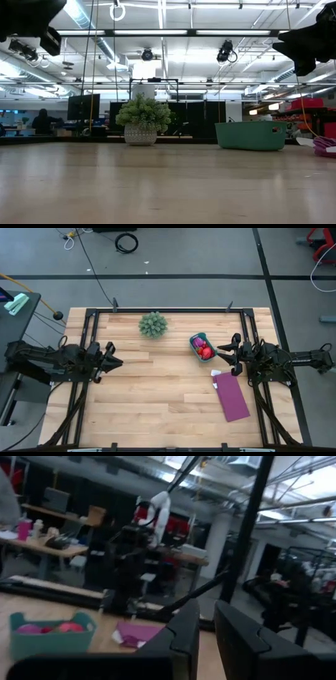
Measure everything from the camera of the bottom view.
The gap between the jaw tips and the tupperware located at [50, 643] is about sixteen inches.
